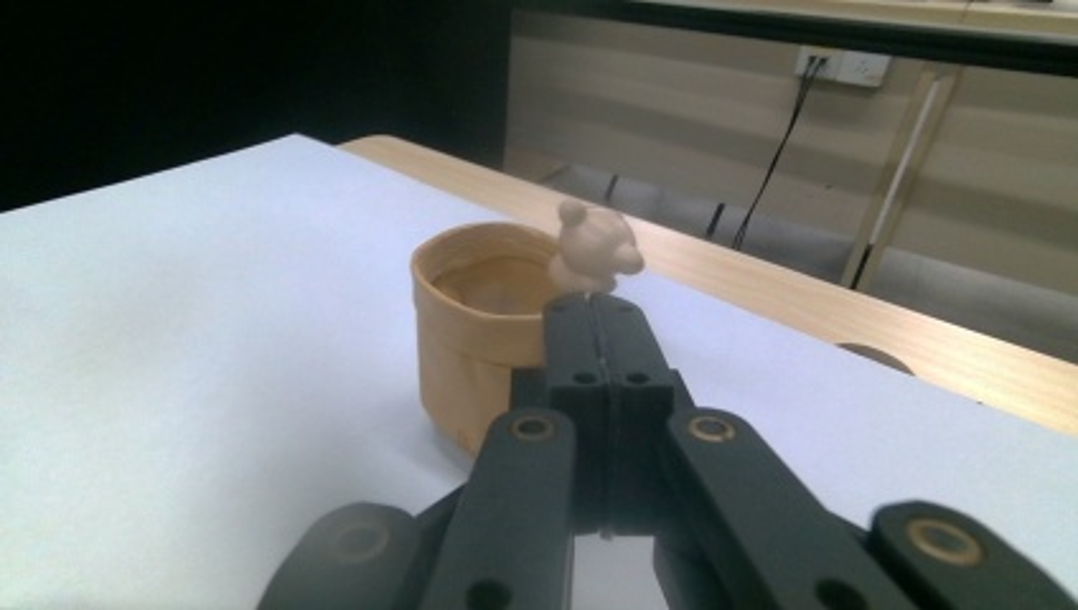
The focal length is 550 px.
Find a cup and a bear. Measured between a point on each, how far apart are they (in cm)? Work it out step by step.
Cup: at (476, 331), depth ≈ 18.4 cm
Bear: at (593, 250), depth ≈ 18.6 cm
Offset across the image ≈ 4.8 cm
Depth offset = 18.6 - 18.4 = 0.2 cm
Straight-line distance = √(offset across the image² + depth offset²) = √(4.8² + 0.2²) = 4.8 cm
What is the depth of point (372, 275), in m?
0.344
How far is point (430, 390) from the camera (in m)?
0.220
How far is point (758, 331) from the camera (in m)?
0.304
